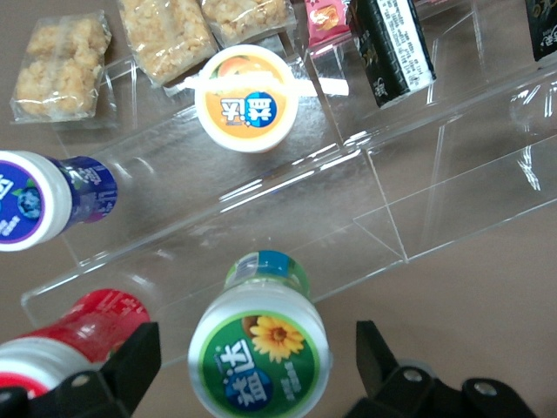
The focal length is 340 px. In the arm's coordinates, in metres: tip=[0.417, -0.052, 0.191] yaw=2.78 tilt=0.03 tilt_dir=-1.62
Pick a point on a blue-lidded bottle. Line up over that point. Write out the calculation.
Blue-lidded bottle: at (35, 200)
Going straight down, the gripper lands at: (261, 324)
Offset right in the image ≈ -0.121 m
Offset up in the image ≈ 0.058 m
Image right, in the arm's axes = (cos(yaw), sin(yaw)) = (cos(2.78), sin(2.78)) = (-0.935, 0.354)
Image up, in the arm's axes = (-sin(yaw), cos(yaw)) = (-0.354, -0.935)
Move = offset right × image right + offset up × image up = -0.121 × (-0.935, 0.354) + 0.058 × (-0.354, -0.935) = (0.093, -0.097) m
Goal = tip + move = (0.417, -0.052) + (0.093, -0.097) = (0.510, -0.149) m
Distance to move = √(0.093² + (-0.097)²) = 0.134 m
Lined up before the move (within 0.02 m)? 0.134 ≥ 0.02, so no
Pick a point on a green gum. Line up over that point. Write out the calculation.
Green gum: at (260, 352)
Going straight down, the gripper lands at: (261, 324)
Offset right in the image ≈ 0.003 m
Offset up in the image ≈ 0.004 m
Image right, in the arm's axes = (cos(yaw), sin(yaw)) = (cos(2.78), sin(2.78)) = (-0.935, 0.354)
Image up, in the arm's axes = (-sin(yaw), cos(yaw)) = (-0.354, -0.935)
Move = offset right × image right + offset up × image up = 0.003 × (-0.935, 0.354) + 0.004 × (-0.354, -0.935) = (-0.004, -0.003) m
Goal = tip + move = (0.417, -0.052) + (-0.004, -0.003) = (0.413, -0.055) m
Distance to move = √((-0.004)² + (-0.003)²) = 0.005 m
Lined up before the move (within 0.02 m)? 0.005 < 0.02, so yes
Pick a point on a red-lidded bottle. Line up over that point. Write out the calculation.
Red-lidded bottle: at (78, 335)
Going straight down, the gripper lands at: (261, 324)
Offset right in the image ≈ -0.082 m
Offset up in the image ≈ -0.001 m
Image right, in the arm's axes = (cos(yaw), sin(yaw)) = (cos(2.78), sin(2.78)) = (-0.935, 0.354)
Image up, in the arm's axes = (-sin(yaw), cos(yaw)) = (-0.354, -0.935)
Move = offset right × image right + offset up × image up = -0.082 × (-0.935, 0.354) + (-0.001) × (-0.354, -0.935) = (0.077, -0.028) m
Goal = tip + move = (0.417, -0.052) + (0.077, -0.028) = (0.494, -0.080) m
Distance to move = √(0.077² + (-0.028)²) = 0.082 m
Lined up before the move (within 0.02 m)? 0.082 ≥ 0.02, so no
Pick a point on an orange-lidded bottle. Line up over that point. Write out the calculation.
Orange-lidded bottle: at (245, 97)
Going straight down, the gripper lands at: (261, 324)
Offset right in the image ≈ -0.007 m
Offset up in the image ≈ 0.110 m
Image right, in the arm's axes = (cos(yaw), sin(yaw)) = (cos(2.78), sin(2.78)) = (-0.935, 0.354)
Image up, in the arm's axes = (-sin(yaw), cos(yaw)) = (-0.354, -0.935)
Move = offset right × image right + offset up × image up = -0.007 × (-0.935, 0.354) + 0.110 × (-0.354, -0.935) = (-0.032, -0.105) m
Goal = tip + move = (0.417, -0.052) + (-0.032, -0.105) = (0.385, -0.157) m
Distance to move = √((-0.032)² + (-0.105)²) = 0.110 m
Lined up before the move (within 0.02 m)? 0.110 ≥ 0.02, so no
